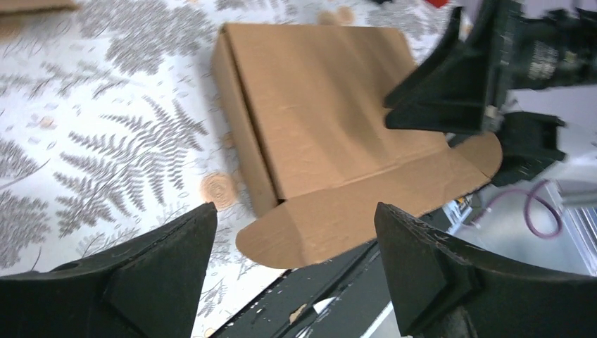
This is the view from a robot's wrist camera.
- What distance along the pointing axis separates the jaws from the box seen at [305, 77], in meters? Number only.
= 0.199
